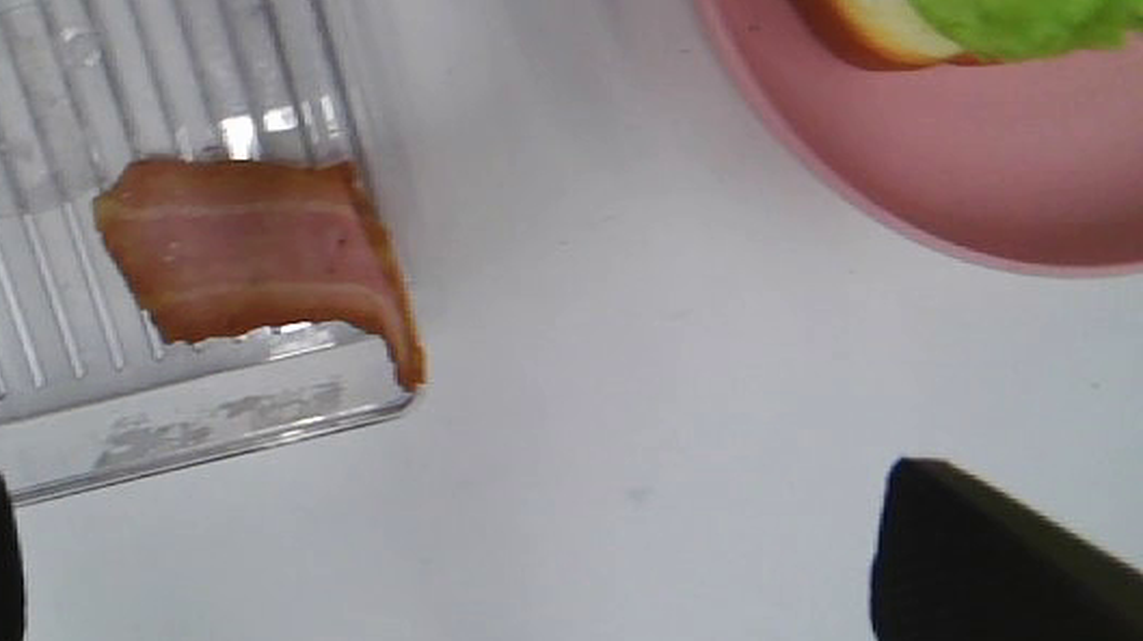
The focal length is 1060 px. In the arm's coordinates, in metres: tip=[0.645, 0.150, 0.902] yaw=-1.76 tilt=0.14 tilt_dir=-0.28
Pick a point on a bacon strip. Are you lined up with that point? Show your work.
Bacon strip: pixel (227, 249)
Going straight down, the gripper lands at: (427, 237)
Error right in the image ≈ -0.052 m
Error up in the image ≈ -0.003 m
Image right, in the arm's axes = (cos(yaw), sin(yaw)) = (cos(-1.76), sin(-1.76)) = (-0.188, -0.982)
Image up, in the arm's axes = (-sin(yaw), cos(yaw)) = (0.982, -0.188)
Move = error right × image right + error up × image up = -0.052 × (-0.188, -0.982) + (-0.003) × (0.982, -0.188) = (0.007, 0.052) m
Target = tip + move = (0.645, 0.150) + (0.007, 0.052) = (0.652, 0.202) m
Distance to move = √(0.007² + 0.052²) = 0.052 m
Lined up (within 0.02 m)? 0.052 ≥ 0.02, so no
